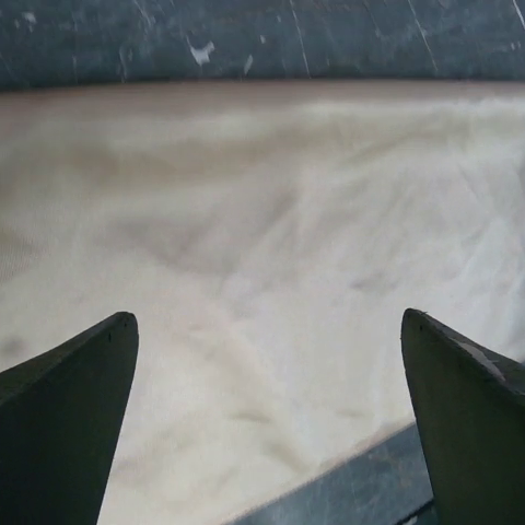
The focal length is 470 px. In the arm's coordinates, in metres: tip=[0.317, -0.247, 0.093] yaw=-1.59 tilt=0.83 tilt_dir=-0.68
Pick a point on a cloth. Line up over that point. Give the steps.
Cloth: pixel (260, 212)
Going straight down, the gripper lands at: (169, 267)
Offset right in the image ≈ 0.049 m
Offset up in the image ≈ 0.020 m
Image right, in the arm's axes = (cos(yaw), sin(yaw)) = (cos(-1.59), sin(-1.59)) = (-0.019, -1.000)
Image up, in the arm's axes = (-sin(yaw), cos(yaw)) = (1.000, -0.019)
Move = offset right × image right + offset up × image up = 0.049 × (-0.019, -1.000) + 0.020 × (1.000, -0.019) = (0.019, -0.049) m
Goal = tip + move = (0.317, -0.247) + (0.019, -0.049) = (0.336, -0.296) m
Length of the move = √(0.019² + (-0.049)²) = 0.053 m
Already lined up (within 0.02 m)? 0.053 ≥ 0.02, so no
